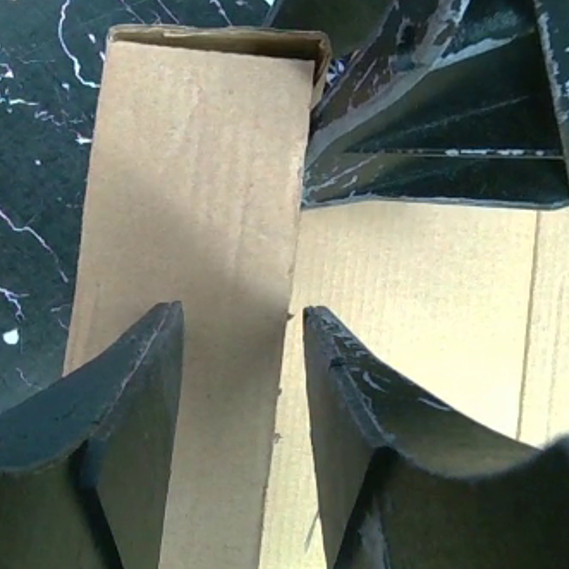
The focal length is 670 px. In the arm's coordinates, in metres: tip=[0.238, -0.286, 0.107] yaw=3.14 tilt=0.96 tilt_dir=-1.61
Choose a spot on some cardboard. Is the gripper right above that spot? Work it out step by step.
Cardboard: at (528, 315)
Where the gripper would land: (240, 317)
Offset right in the image ≈ 0.110 m
Offset up in the image ≈ -0.002 m
Image right, in the arm's axes = (cos(yaw), sin(yaw)) = (cos(3.14), sin(3.14)) = (-1.000, 0.002)
Image up, in the arm's axes = (-sin(yaw), cos(yaw)) = (-0.002, -1.000)
Move = offset right × image right + offset up × image up = 0.110 × (-1.000, 0.002) + (-0.002) × (-0.002, -1.000) = (-0.110, 0.002) m
New position = tip + move = (0.238, -0.286) + (-0.110, 0.002) = (0.128, -0.284) m
Distance to move = √((-0.110)² + 0.002²) = 0.110 m
Lined up (within 0.02 m)? 0.110 ≥ 0.02, so no
